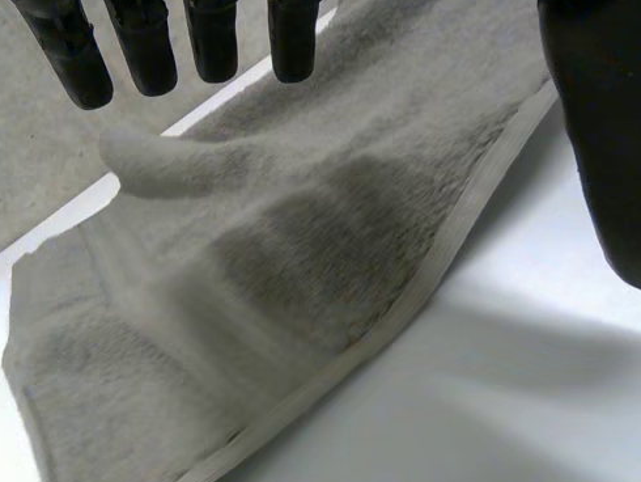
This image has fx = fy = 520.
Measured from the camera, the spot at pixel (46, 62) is sixty-one centimetres away.
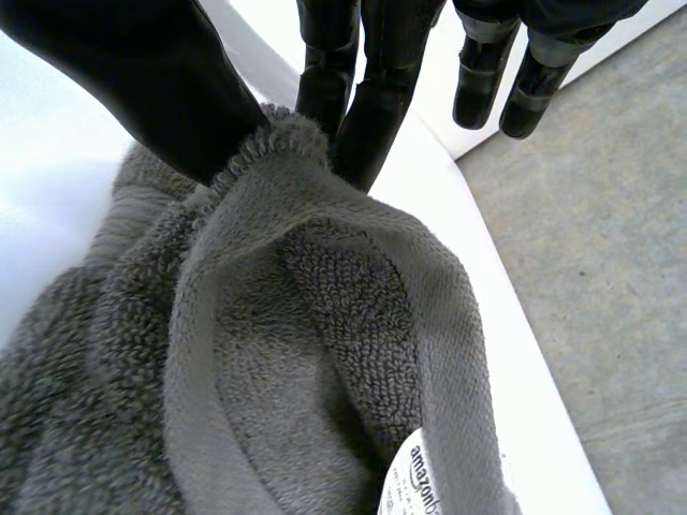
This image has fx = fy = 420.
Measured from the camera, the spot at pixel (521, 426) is forty-one centimetres away.
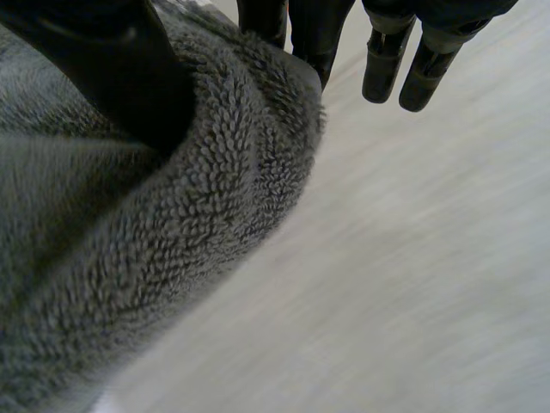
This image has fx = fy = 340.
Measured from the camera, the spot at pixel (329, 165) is sixty-one centimetres away.
